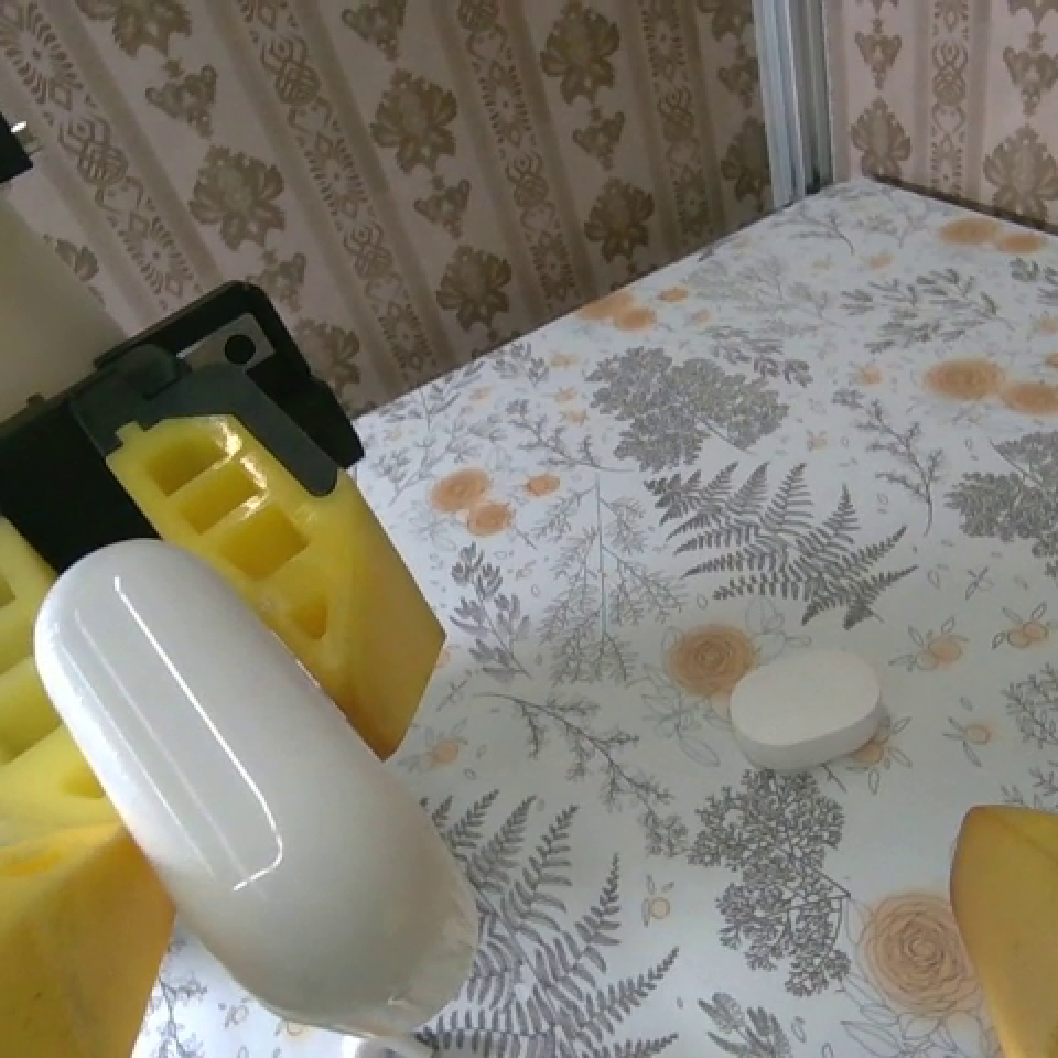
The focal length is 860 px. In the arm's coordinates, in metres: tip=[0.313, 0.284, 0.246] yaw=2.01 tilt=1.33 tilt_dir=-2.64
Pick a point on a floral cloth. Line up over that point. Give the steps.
Floral cloth: at (900, 419)
Going straight down, the gripper lands: below the image
Gap right in the image ≈ 0.148 m
Gap up in the image ≈ 0.359 m
Image right, in the arm's axes = (cos(yaw), sin(yaw)) = (cos(2.01), sin(2.01)) = (-0.425, 0.905)
Image up, in the arm's axes = (-sin(yaw), cos(yaw)) = (-0.905, -0.425)
Move = gap right × image right + gap up × image up = 0.148 × (-0.425, 0.905) + 0.359 × (-0.905, -0.425) = (-0.388, -0.019) m
Goal = tip + move = (0.313, 0.284) + (-0.388, -0.019) = (-0.075, 0.265) m
Length of the move = √((-0.388)² + (-0.019)²) = 0.388 m
Already lined up (within 0.02 m)? 0.388 ≥ 0.02, so no
